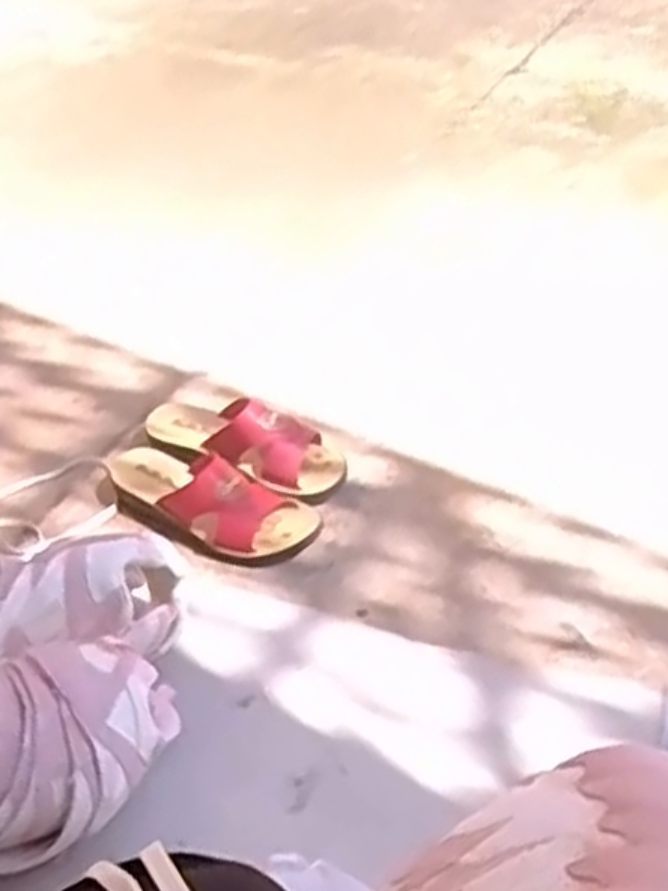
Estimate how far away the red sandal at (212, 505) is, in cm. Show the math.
Edges: (110, 456), (298, 552)
True size ≈ 21.3 cm
Size in pixels = √((298 − 110)² + (552 − 456)²) = 211 px
Focal length ≈ 1060 px
Depth = focal length × true size ÷ size in pixels = 1060 × 21.3 ÷ 211 = 107.0 cm
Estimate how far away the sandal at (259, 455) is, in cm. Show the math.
Edges: (154, 408), (346, 478)
True size ≈ 21.7 cm
Size in pixels = √((346 − 154)² + (478 − 408)²) = 204 px
Depth = focal length × true size ÷ size in pixels = 1060 × 21.7 ÷ 204 = 112.8 cm
